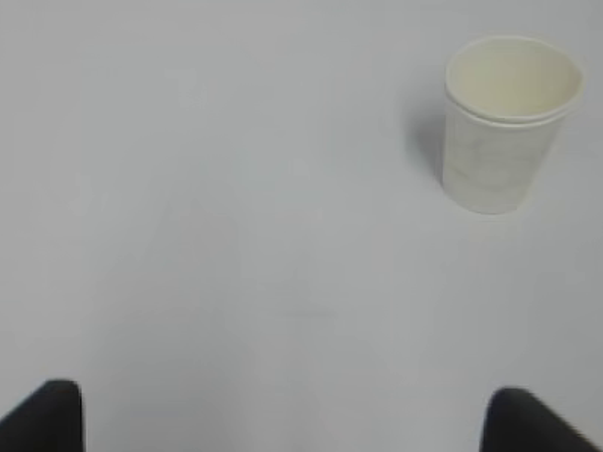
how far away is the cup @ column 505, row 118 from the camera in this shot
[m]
approximately 0.377 m
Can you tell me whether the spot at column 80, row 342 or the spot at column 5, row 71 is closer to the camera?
the spot at column 80, row 342
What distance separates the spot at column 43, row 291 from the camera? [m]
approximately 0.413 m
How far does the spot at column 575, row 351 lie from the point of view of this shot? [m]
approximately 0.384 m
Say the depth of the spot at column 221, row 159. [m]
approximately 0.481 m
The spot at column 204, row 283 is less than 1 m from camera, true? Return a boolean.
true
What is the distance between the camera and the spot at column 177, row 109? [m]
approximately 0.514 m
